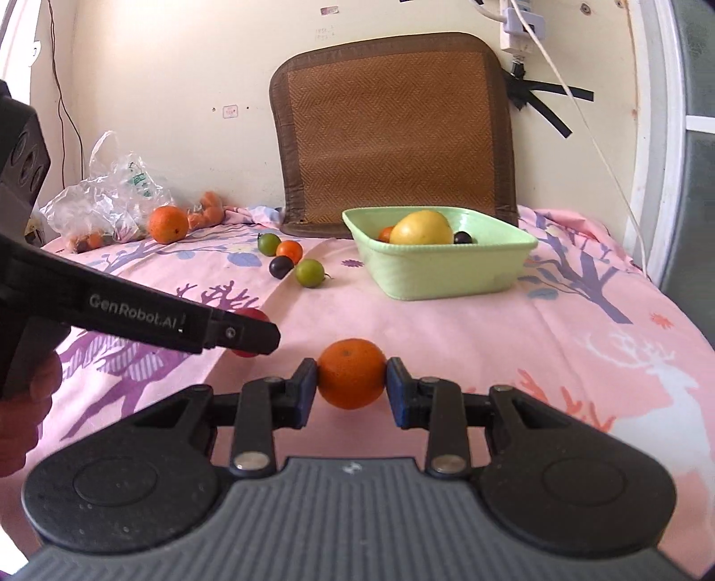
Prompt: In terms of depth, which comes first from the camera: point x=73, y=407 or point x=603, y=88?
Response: Point x=73, y=407

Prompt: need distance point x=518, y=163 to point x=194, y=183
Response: 61.4 cm

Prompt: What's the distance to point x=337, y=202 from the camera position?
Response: 55.0 cm

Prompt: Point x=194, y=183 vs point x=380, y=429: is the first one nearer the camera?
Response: No

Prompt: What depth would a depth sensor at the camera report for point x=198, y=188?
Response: 61.9 cm

